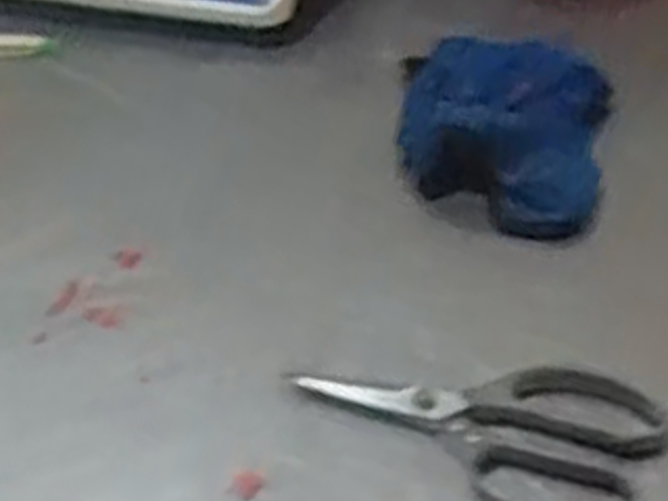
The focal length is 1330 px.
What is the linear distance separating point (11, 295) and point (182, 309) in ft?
0.324

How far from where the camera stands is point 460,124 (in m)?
0.838

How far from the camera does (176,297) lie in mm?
785

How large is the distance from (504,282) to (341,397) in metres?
0.147

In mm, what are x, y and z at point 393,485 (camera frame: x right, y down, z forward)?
(30, 118, 671)

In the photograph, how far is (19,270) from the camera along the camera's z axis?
0.796 metres

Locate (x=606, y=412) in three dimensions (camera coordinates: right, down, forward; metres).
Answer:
(0.143, 0.085, 0.692)

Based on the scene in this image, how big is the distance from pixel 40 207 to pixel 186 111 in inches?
6.08

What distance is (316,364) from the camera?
2.404 ft

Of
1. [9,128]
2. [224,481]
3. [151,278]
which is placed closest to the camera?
[224,481]

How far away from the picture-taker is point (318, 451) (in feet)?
2.277

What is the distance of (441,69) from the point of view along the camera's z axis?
88.8 centimetres

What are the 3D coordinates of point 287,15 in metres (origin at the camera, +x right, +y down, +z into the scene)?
(-0.035, -0.176, 0.996)

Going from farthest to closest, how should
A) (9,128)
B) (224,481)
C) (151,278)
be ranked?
(9,128), (151,278), (224,481)

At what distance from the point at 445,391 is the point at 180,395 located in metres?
0.140

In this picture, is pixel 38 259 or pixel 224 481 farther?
pixel 38 259

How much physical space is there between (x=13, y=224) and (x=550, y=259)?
1.084 feet

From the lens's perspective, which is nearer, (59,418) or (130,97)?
(59,418)

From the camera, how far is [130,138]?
36.94 inches

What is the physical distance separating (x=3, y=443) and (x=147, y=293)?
0.123m

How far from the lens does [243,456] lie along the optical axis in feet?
2.263

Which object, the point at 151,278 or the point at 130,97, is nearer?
the point at 151,278

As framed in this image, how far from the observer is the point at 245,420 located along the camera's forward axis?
704 mm
